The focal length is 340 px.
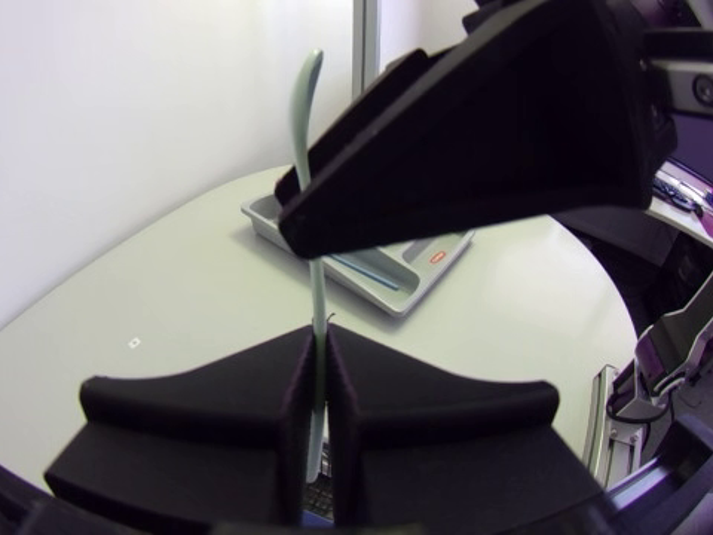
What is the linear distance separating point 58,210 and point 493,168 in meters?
0.696

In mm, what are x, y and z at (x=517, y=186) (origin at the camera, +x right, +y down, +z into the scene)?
(36, -17, 67)

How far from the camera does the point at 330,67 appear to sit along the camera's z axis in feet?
3.280

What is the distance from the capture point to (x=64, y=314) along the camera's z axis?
41.9 cm

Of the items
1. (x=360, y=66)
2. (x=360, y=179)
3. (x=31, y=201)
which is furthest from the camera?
(x=360, y=66)

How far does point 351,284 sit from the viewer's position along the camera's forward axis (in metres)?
0.488

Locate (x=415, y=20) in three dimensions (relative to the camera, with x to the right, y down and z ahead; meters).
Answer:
(0.362, -1.325, 1.453)

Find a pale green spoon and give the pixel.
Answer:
(305, 119)

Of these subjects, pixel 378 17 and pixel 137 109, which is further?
pixel 378 17

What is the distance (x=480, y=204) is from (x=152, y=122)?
723 millimetres

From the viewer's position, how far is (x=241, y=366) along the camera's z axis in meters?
0.061

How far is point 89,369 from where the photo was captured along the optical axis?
0.356 m

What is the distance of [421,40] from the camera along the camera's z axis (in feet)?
5.201

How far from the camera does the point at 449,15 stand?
1.518 m

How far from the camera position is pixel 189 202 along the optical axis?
709 millimetres

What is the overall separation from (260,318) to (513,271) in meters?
0.445

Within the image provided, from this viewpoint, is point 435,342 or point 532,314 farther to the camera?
point 532,314

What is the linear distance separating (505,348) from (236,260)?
1.506ft
